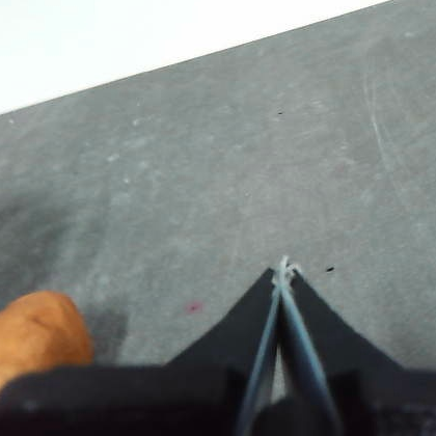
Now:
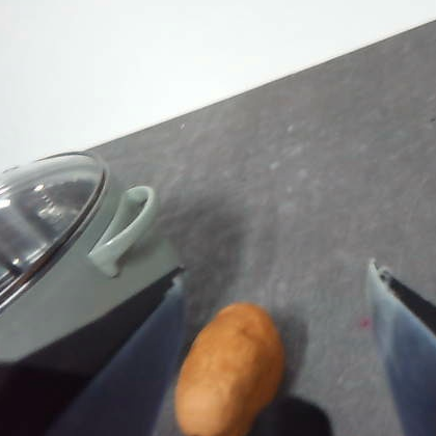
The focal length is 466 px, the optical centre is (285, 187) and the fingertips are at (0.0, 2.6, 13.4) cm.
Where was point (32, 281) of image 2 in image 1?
out of view
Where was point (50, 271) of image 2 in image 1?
out of view
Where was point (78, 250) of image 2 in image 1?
out of view
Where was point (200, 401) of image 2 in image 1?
out of view
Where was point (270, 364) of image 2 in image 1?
[70, 358]
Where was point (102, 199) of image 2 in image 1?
out of view
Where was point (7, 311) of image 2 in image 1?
out of view
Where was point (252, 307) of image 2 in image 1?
[52, 294]
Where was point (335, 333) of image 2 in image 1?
[159, 322]
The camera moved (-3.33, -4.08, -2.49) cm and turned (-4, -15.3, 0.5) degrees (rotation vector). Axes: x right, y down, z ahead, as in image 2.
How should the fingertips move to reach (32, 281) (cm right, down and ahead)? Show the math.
Same point in image 1: out of view, so can't triangulate
Depth by eye ≈ 28.4 cm
Right of the camera = (x - centre x) × depth / focal length = (32 - 285) × 28.4 / 466 = -15.4 cm
Down from the camera = (y - centre y) × depth / focal length = (281 - 187) × 28.4 / 466 = 5.7 cm
Offset = (right, down, depth) - fingertips = (-15.4, 5.7, 28.4) - (0.0, 2.6, 13.4) = (-15.4, 3.1, 15.0) cm
Is that point where the fingertips would close? no
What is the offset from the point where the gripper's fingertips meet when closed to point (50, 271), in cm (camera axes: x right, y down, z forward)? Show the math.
Same point in image 1: out of view, so can't triangulate
Depth by eye ≈ 29.1 cm
Right of the camera ≈ -14.5 cm
Down from the camera ≈ 5.2 cm
Offset = (right, down, depth) - fingertips = (-14.5, 5.2, 29.1) - (0.0, 2.6, 13.4) = (-14.5, 2.6, 15.7) cm
Is that point where the fingertips would close? no
